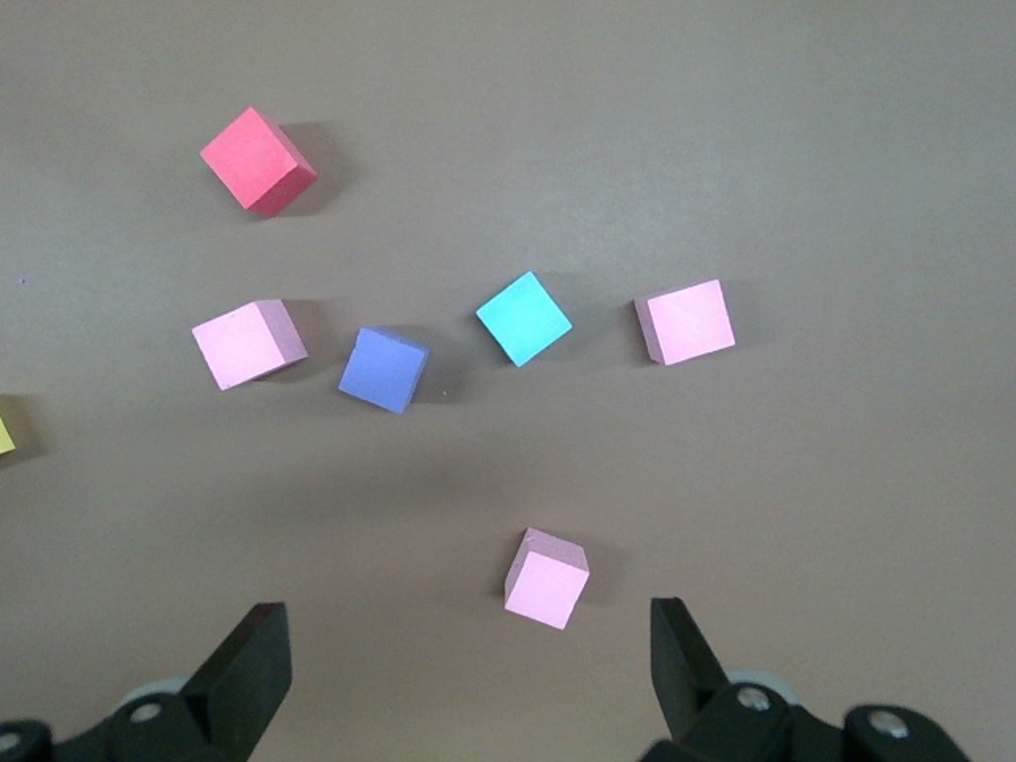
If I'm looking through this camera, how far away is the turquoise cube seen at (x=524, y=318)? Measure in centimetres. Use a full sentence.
Looking through the camera, the turquoise cube seen at (x=524, y=318) is about 52.3 cm away.

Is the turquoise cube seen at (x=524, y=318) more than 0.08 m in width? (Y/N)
N

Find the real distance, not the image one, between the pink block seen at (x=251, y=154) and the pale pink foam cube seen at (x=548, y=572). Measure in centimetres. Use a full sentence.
In the real scene, the pink block seen at (x=251, y=154) and the pale pink foam cube seen at (x=548, y=572) are separated by 43.9 cm, point to point.

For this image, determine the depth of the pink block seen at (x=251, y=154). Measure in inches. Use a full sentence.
The distance from the camera to the pink block seen at (x=251, y=154) is 19.8 in.

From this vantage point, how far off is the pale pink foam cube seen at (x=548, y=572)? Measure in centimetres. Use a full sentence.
The camera is separated from the pale pink foam cube seen at (x=548, y=572) by 55.4 cm.

